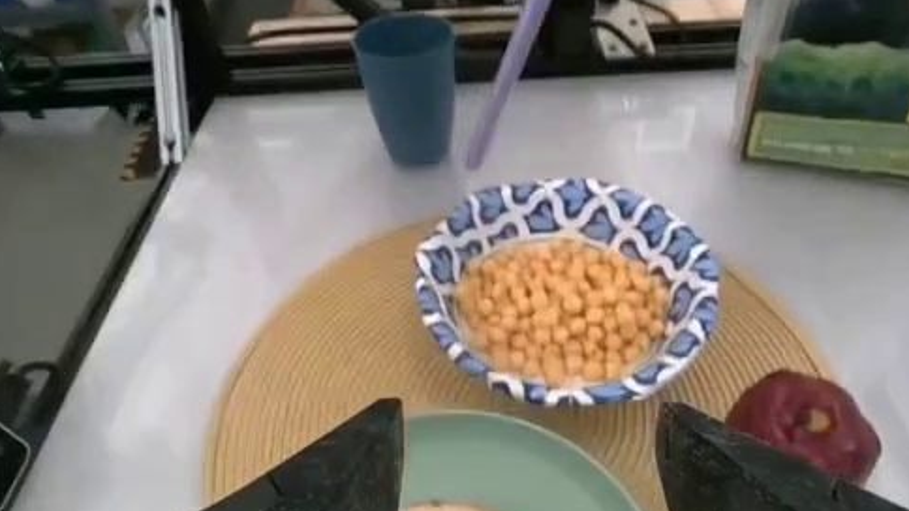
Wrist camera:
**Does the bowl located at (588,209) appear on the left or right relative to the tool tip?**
That's right.

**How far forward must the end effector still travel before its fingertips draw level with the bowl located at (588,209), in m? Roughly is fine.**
Close to 0.32 m.

